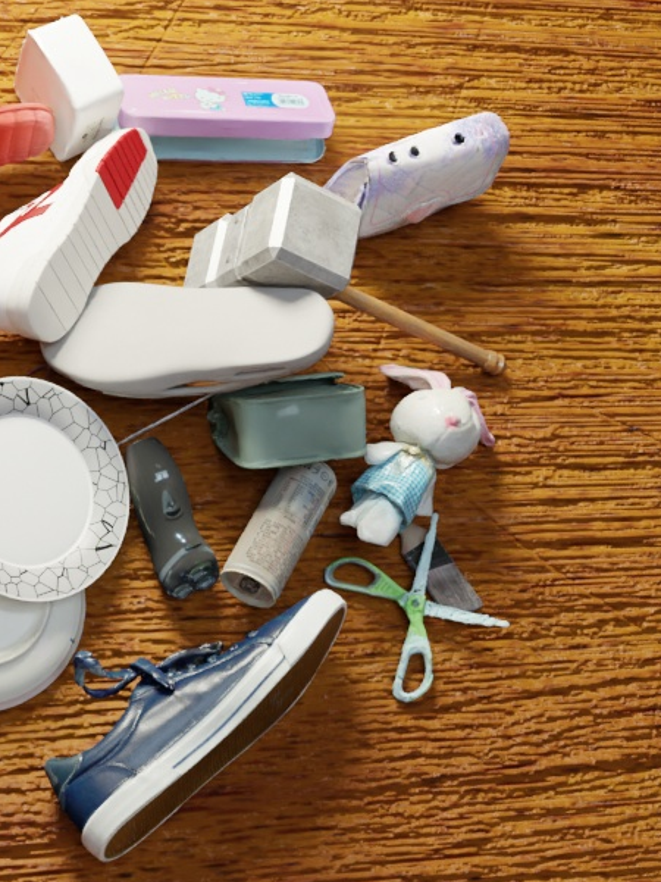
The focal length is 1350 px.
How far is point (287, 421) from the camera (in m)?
1.160
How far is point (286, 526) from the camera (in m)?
1.151
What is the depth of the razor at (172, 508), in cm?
116.0
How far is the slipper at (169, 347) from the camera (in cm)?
117.7
